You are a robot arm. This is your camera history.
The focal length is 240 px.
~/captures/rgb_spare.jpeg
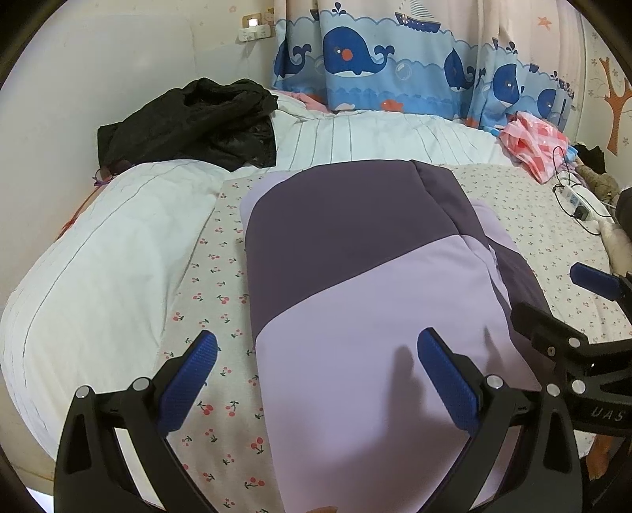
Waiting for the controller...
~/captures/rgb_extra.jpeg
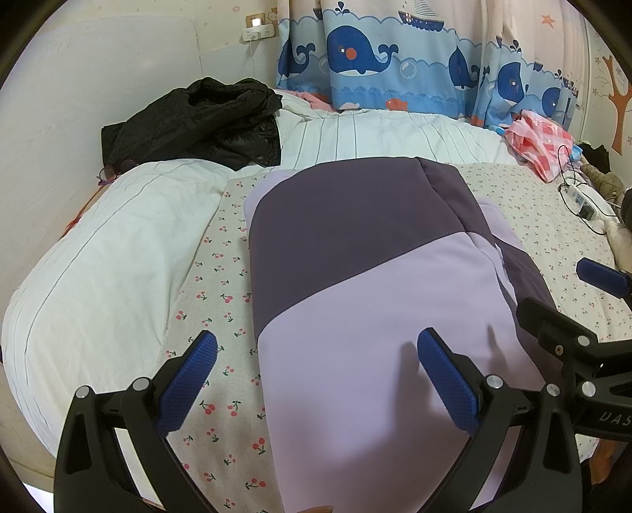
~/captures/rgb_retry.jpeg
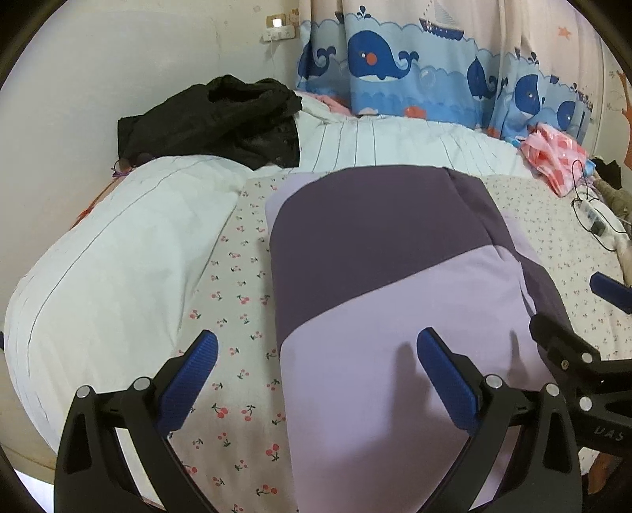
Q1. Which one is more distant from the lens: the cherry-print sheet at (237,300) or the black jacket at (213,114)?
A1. black jacket

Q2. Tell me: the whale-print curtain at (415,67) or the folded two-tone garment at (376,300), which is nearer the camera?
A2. folded two-tone garment

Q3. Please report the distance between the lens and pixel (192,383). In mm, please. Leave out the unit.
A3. 78

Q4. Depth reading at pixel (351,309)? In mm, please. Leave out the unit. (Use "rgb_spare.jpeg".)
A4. 149

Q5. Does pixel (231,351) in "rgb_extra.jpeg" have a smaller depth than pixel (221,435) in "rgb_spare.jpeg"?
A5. no

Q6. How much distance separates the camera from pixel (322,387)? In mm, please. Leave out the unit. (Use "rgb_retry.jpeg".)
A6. 129

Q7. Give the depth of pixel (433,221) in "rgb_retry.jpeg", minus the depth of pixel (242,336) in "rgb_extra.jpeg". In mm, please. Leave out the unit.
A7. -99

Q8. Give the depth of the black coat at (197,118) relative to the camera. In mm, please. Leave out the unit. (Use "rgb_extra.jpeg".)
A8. 456

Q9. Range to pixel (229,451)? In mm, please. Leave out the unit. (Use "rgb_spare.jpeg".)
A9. 175

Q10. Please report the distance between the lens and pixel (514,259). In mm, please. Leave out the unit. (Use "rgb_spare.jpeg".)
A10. 218

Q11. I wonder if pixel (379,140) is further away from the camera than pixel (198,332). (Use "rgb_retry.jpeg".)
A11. yes

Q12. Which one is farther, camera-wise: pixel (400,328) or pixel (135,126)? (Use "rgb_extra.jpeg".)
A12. pixel (135,126)

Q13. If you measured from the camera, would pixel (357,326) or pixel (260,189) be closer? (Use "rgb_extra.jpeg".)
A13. pixel (357,326)

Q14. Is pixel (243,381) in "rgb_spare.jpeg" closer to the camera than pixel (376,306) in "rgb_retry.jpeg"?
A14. no

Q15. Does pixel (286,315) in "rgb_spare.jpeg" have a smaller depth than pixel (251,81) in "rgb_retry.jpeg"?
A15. yes

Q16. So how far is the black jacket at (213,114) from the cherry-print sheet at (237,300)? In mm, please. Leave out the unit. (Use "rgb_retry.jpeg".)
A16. 458

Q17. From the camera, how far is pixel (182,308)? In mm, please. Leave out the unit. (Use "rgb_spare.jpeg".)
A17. 290

